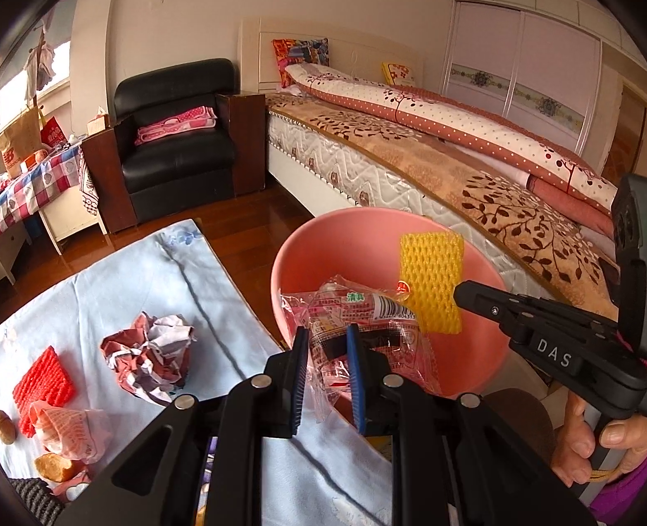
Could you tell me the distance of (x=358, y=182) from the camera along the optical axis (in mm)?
715

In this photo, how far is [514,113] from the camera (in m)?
1.69

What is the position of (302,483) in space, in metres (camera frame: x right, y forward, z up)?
(-0.013, 0.112, -0.135)

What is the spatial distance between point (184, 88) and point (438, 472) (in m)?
1.77

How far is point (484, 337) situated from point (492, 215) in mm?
303

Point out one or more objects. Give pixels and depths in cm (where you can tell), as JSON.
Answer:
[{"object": "clear plastic wrapper", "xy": [359, 310]}, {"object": "bench", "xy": [120, 285], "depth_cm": 20.5}, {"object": "bed", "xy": [409, 169], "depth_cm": 53.5}]

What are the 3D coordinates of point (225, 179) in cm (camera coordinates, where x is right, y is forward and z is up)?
(-49.5, 117.2, 42.0)

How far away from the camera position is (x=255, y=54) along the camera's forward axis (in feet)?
4.01

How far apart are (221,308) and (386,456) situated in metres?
0.17

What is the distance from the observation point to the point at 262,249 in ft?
3.35

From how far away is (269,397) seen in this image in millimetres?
74

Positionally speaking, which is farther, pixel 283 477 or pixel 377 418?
pixel 283 477

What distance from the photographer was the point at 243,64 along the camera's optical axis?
1235mm

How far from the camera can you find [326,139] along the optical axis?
0.79 m

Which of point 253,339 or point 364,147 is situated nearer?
point 253,339

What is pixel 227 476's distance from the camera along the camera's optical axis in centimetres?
4.0

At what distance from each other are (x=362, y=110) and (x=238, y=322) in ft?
3.31

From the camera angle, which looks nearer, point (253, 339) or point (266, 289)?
point (253, 339)
